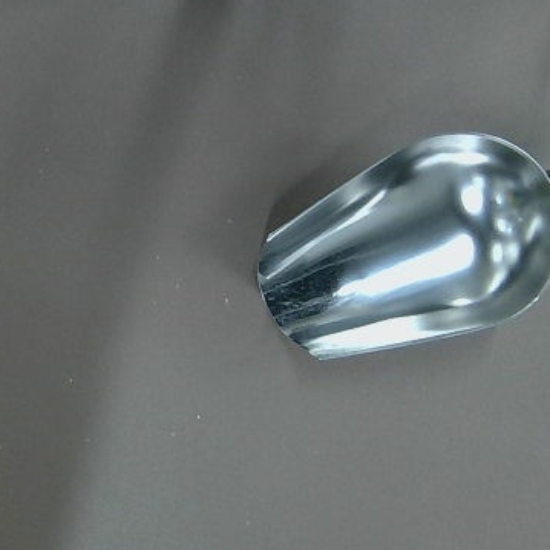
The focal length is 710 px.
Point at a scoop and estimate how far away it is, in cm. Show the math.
Location: (438, 242)
Edge pixels: (453, 136), (491, 325)
Size in pixels = sqrt((491 - 453)**2 + (325 - 136)**2) = 193 px
Real size ~ 9.7 cm
Distance = focal length * real size / size in pixels = 710 * 9.7 / 193 = 35.7 cm
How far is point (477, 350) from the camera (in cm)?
38.0
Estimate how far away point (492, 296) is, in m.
0.357
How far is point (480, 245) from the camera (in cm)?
35.6
